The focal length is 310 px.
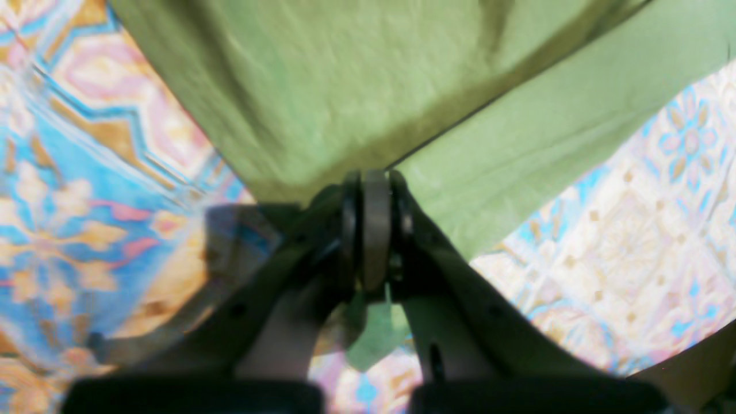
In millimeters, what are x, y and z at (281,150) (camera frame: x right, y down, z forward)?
(-44, -28, 148)

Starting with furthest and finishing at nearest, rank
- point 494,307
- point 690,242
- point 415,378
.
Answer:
point 690,242 → point 415,378 → point 494,307

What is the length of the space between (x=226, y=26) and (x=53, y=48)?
2.69 inches

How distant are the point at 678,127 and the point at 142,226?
1.037ft

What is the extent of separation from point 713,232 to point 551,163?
0.15m

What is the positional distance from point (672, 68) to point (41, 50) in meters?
0.33

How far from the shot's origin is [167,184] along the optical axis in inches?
5.47

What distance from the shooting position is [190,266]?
14.4 centimetres

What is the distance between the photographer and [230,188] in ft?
0.47

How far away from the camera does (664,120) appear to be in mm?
199

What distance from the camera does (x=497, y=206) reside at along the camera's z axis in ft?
0.58

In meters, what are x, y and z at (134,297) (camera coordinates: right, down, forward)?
(-0.109, 0.040, 0.141)

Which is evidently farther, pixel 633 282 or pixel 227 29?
pixel 633 282

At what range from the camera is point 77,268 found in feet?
0.44

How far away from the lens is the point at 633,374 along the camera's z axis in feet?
0.70

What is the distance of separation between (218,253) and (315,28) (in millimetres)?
115

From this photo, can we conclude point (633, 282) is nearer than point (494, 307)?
No

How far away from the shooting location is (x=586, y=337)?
202 mm

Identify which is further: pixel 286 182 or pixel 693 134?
pixel 693 134

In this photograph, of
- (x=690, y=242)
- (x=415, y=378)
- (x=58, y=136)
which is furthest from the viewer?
(x=690, y=242)

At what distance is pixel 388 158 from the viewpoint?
16.0 cm

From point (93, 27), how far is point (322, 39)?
94 millimetres

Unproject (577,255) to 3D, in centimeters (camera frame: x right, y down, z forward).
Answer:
(12.8, 2.8, 19.4)
